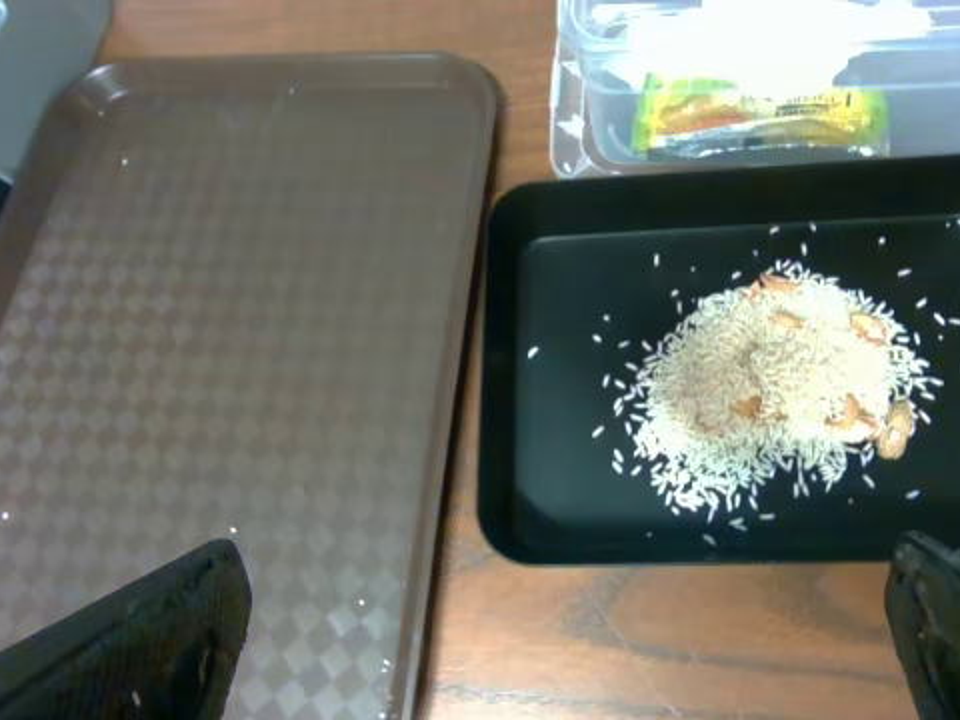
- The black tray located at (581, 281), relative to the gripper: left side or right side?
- Pretty sure it's right.
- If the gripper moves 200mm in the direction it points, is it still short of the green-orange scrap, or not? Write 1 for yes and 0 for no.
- 1
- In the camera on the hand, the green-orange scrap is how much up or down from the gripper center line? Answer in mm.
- Moving 45mm up aligns it.
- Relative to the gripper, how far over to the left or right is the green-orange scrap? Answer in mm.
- It's 104mm to the right.
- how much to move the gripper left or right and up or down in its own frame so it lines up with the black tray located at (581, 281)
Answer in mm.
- It's 13mm to the right and 37mm down.
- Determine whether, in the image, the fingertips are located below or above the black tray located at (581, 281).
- In the image, the fingertips are below the black tray located at (581, 281).
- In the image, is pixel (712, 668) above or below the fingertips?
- Pixel (712, 668) appears below the fingertips in the image.
